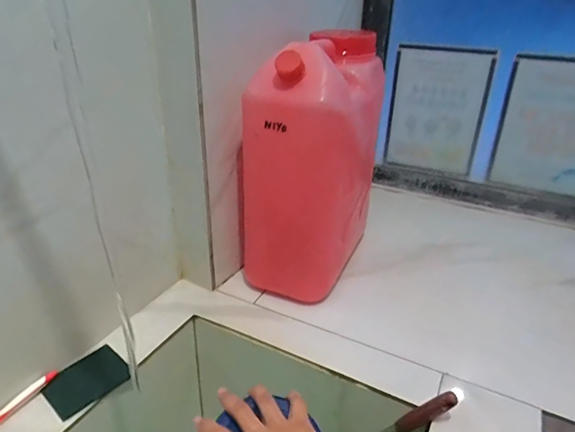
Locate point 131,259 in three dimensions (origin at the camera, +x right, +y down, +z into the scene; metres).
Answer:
(-0.257, 0.072, 0.702)

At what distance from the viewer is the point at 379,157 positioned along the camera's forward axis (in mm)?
1171

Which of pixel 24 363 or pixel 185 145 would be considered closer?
pixel 24 363

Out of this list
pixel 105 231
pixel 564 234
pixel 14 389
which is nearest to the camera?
pixel 14 389

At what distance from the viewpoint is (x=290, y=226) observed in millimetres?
691

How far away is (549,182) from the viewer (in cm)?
112.8

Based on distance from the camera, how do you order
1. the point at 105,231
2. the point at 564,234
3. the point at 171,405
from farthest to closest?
the point at 564,234 > the point at 171,405 > the point at 105,231

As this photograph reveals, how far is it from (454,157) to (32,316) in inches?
39.16

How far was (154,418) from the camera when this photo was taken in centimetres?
80.0

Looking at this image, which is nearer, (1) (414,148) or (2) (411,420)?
(2) (411,420)

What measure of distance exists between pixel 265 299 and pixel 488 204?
713 mm

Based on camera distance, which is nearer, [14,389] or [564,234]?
[14,389]

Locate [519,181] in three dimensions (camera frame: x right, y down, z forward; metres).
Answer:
(0.604, -0.089, 1.111)

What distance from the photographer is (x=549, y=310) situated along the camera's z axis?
862mm

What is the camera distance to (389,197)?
122.9cm

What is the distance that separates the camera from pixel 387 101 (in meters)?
1.026

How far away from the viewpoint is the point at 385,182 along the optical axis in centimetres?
121.8

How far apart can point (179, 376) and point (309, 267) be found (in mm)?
341

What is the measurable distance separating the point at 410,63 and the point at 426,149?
0.228 m

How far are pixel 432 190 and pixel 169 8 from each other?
850mm

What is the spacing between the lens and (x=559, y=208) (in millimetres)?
1122

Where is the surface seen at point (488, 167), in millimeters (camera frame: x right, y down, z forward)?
(497, -119, 1052)

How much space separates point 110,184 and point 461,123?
0.822 meters
